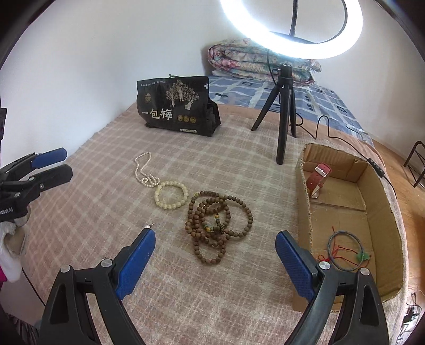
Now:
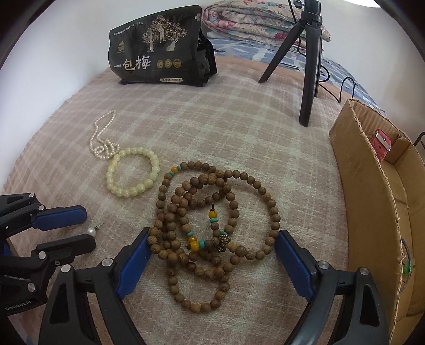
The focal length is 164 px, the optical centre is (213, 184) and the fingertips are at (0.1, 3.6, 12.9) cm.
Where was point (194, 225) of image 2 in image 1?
[208, 222]
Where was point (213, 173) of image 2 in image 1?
[218, 197]
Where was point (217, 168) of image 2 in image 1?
[220, 194]
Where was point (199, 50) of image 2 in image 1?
[208, 108]
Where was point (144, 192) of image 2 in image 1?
[180, 206]
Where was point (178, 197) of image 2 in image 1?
[200, 208]
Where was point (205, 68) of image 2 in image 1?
[212, 121]
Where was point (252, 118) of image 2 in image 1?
[242, 163]
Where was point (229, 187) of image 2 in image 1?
[226, 204]
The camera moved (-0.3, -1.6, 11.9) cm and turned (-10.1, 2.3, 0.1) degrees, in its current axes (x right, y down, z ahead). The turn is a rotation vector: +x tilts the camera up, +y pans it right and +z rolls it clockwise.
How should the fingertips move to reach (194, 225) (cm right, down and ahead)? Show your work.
Same point in image 1: (208, 222)
Lens distortion: small
Corrected for the turn = (208, 222) rotated by (10.1, -2.3, -0.1) degrees = (202, 192)
Disparity in y = 192 - 225 = -33 px
Pixels from centre = 192 - 184 = 8 px
Depth = (focal length * move down - pixels from centre * move ahead) / disparity = (164 * (-1.6) - 8 * 11.9) / (-33) = (-262.4 - 95.2) / (-33) = -357.6 / (-33) = 10.8 cm
Right of the camera = (x - centre x) * depth / focal length = (194 - 213) * 10.8 / 164 = -1.3 cm
Down from the camera = (y - centre y) * depth / focal length = (225 - 184) * 10.8 / 164 = 2.7 cm
From the fingertips = (right, down, depth) - fingertips = (-1.3, 2.7, 10.8) - (0.1, 3.6, 12.9) = (-1.4, -0.9, -2.1) cm
Between the fingers? maybe
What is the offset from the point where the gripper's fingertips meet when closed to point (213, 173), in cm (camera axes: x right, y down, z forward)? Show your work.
Same point in image 1: (218, 197)
Lens distortion: small
Corrected for the turn = (218, 197) rotated by (10.1, -2.3, -0.1) degrees = (211, 168)
Disparity in y = 168 - 173 = -5 px, too small to triangulate
Depth by eye: about 13.0 cm
Right of the camera = (x - centre x) * depth / focal length = (213 - 213) * 13.0 / 164 = 0.0 cm
Down from the camera = (y - centre y) * depth / focal length = (173 - 184) * 13.0 / 164 = -0.9 cm
From the fingertips = (right, down, depth) - fingertips = (0.0, -0.9, 13.0) - (0.1, 3.6, 12.9) = (-0.1, -4.5, 0.1) cm
Between the fingers? no
